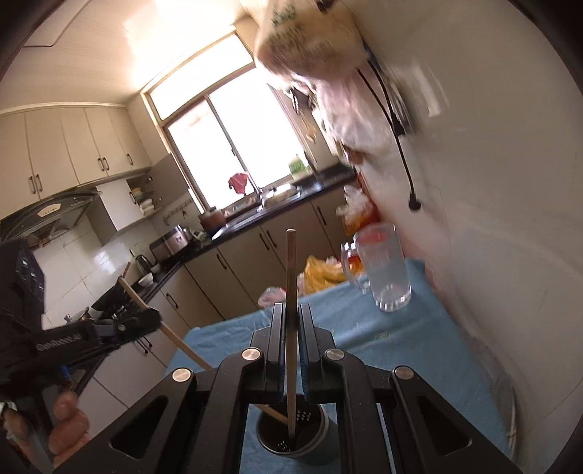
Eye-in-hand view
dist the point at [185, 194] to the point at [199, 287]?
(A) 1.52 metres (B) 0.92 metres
(B) 0.92 metres
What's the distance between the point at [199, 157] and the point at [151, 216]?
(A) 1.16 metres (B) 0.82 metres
(B) 0.82 metres
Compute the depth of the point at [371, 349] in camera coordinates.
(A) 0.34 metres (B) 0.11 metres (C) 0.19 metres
(A) 0.34 metres
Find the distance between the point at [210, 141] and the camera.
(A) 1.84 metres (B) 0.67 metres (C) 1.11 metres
(A) 1.84 metres
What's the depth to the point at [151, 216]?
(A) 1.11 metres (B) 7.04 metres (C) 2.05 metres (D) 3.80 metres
(C) 2.05 metres
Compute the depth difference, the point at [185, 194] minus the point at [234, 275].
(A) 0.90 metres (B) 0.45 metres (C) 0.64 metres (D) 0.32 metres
(D) 0.32 metres
